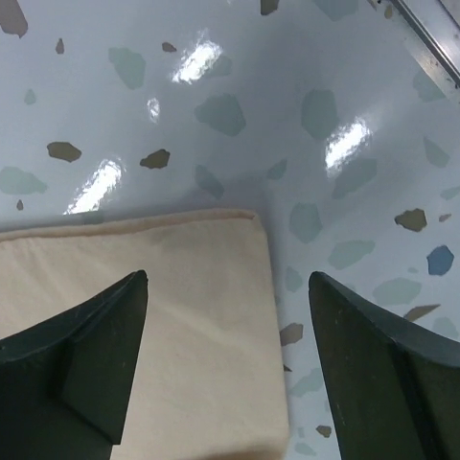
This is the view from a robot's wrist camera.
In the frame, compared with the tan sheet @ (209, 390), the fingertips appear higher.
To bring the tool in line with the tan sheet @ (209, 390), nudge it left.
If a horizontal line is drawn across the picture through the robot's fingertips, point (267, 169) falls above it.
